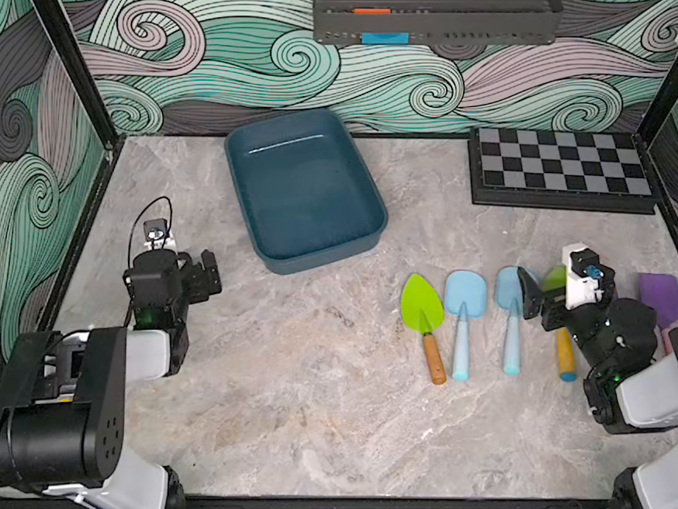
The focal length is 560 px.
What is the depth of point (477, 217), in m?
1.101
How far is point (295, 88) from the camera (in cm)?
117.7
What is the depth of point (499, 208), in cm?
111.1
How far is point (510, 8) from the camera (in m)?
0.964
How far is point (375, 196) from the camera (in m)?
1.044
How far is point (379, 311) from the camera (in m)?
0.967
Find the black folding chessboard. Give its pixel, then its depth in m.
(550, 169), 1.125 m
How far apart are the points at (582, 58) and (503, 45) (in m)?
0.166
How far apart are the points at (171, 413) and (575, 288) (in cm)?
62.5
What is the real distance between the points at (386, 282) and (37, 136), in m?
0.679
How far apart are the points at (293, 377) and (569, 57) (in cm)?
80.4
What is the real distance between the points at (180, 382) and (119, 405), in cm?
41.8
